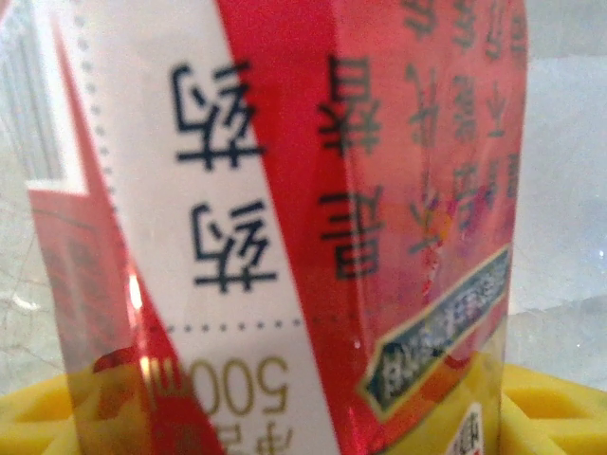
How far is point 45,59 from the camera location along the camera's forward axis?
42 millimetres

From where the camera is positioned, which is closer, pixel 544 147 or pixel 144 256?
pixel 144 256

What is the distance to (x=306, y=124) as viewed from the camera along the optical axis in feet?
0.14

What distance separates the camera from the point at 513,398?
6.8 centimetres

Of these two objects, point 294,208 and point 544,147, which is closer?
point 294,208

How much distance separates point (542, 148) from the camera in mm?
126

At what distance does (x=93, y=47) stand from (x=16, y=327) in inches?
3.07

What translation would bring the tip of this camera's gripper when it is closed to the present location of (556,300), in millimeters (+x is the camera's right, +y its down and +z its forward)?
(91, -10, 39)

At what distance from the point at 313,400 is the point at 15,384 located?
0.08 meters

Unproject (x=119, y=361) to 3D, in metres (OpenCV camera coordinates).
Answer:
(-0.025, 0.018, 0.051)

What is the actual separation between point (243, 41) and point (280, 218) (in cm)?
2.0

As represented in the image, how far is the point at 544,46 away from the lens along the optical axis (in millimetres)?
122

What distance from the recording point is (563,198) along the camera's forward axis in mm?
130

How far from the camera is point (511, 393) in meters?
0.07

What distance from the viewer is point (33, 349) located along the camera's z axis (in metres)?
0.09

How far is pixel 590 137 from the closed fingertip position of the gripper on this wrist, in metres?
0.13

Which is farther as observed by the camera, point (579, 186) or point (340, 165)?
point (579, 186)

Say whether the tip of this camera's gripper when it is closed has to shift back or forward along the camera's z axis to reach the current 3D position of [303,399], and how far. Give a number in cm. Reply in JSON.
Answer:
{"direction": "back", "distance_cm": 4.5}

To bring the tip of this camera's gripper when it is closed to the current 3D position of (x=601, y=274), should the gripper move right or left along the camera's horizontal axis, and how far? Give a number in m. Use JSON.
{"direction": "right", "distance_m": 0.112}

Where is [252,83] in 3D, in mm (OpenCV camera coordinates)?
(-5, -16, 41)

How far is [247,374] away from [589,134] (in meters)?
0.15

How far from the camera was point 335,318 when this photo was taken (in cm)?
4.7

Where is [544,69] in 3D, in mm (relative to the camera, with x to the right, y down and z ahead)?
(82, -53, 123)

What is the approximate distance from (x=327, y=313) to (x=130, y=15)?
0.132ft

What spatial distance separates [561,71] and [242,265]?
0.14 meters
